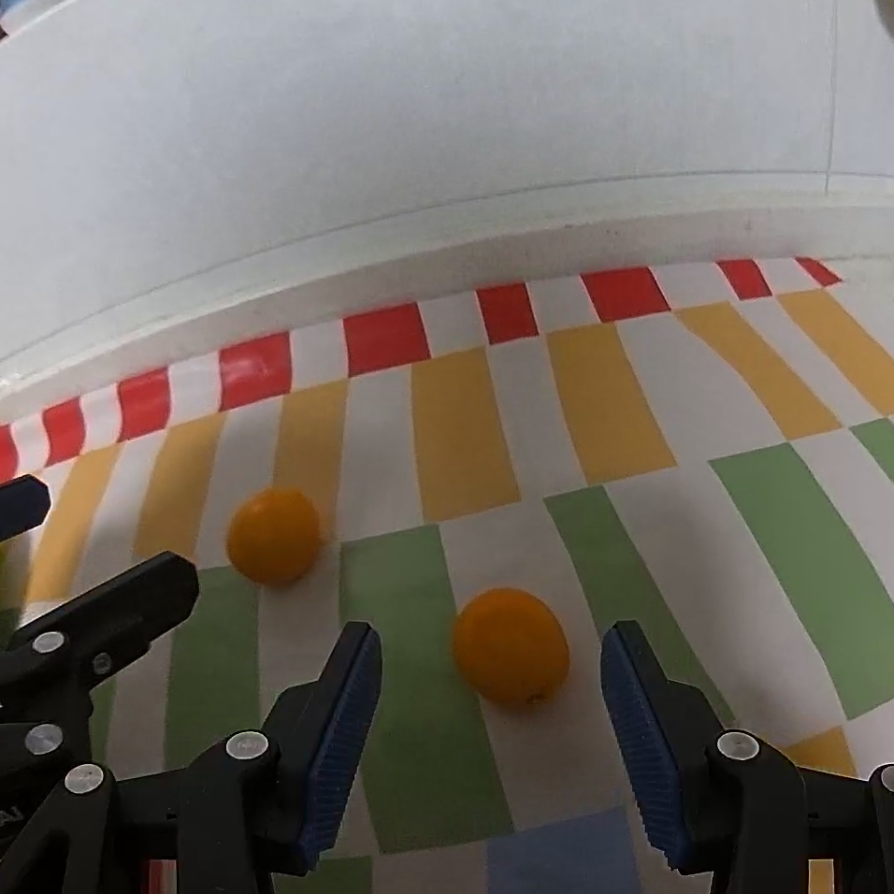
Seen from the camera, does reaching the large orange located at <511, 649> from its left put the hand between the yellowish fruit located at <277, 527> and the large orange located at <511, 649>?
A. no
B. yes
Answer:
B. yes
If a wiper moved rightward across the whole photo, which would it pass later, the large orange located at <511, 649> or the yellowish fruit located at <277, 527>?
A. the yellowish fruit
B. the large orange
Answer:
B. the large orange
